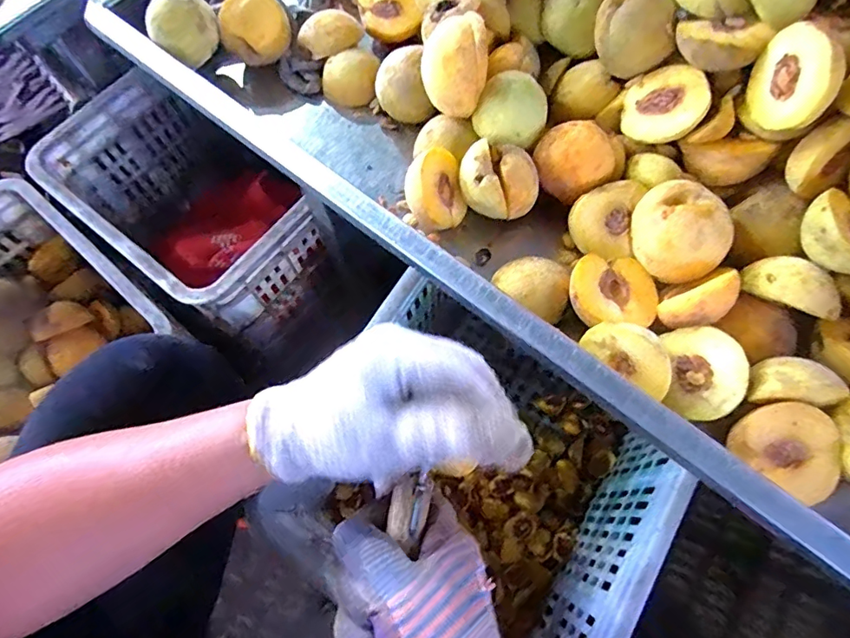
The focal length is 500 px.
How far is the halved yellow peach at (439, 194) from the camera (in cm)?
41.6
